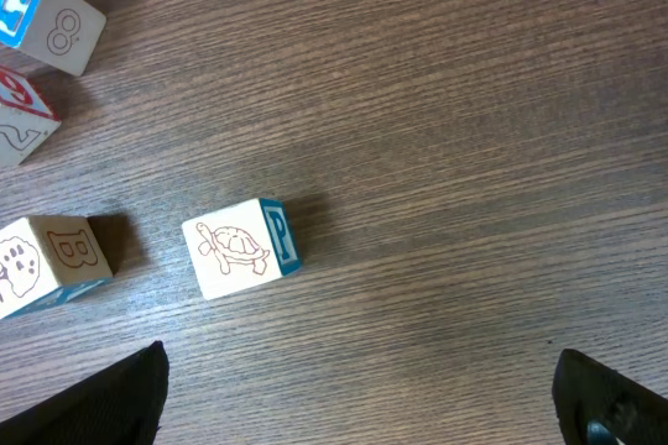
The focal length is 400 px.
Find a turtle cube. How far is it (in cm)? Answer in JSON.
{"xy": [238, 247], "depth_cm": 14.2}
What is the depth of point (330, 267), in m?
0.169
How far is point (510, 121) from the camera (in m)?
0.163
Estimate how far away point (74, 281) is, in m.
0.155
